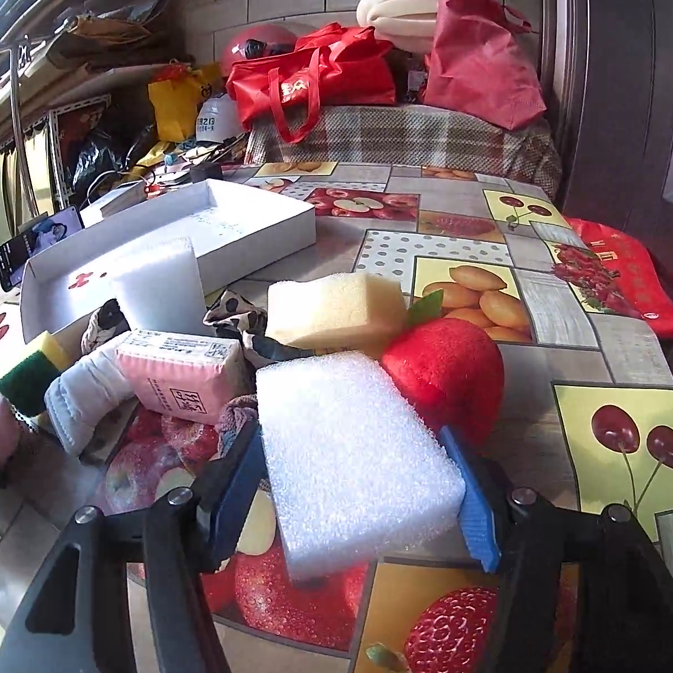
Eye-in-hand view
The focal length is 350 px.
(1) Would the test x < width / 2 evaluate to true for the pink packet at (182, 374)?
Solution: yes
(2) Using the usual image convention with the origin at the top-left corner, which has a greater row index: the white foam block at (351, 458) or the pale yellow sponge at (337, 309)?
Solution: the white foam block
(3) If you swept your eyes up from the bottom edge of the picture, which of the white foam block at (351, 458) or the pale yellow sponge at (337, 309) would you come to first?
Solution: the white foam block
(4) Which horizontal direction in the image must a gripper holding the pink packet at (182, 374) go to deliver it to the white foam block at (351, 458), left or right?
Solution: right
